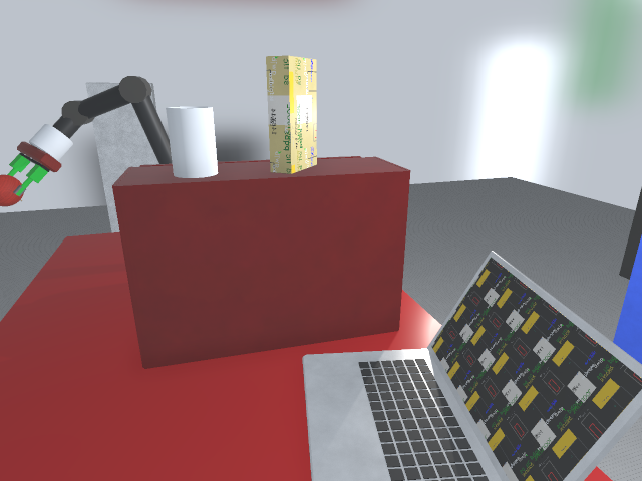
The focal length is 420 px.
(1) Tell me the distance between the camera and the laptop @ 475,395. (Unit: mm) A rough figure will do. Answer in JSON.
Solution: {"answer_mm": 580}
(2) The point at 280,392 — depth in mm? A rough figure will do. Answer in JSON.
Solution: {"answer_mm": 646}
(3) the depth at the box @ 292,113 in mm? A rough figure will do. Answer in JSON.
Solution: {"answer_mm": 655}
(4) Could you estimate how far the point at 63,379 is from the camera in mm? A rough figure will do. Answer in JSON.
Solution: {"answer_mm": 675}
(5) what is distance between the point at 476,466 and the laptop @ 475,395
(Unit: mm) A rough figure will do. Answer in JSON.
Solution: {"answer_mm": 99}
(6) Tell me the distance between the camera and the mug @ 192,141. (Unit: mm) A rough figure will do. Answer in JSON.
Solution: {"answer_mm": 633}
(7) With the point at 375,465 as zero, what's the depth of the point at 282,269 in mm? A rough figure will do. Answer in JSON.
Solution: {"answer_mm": 199}
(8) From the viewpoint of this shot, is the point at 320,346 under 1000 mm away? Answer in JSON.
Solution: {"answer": true}
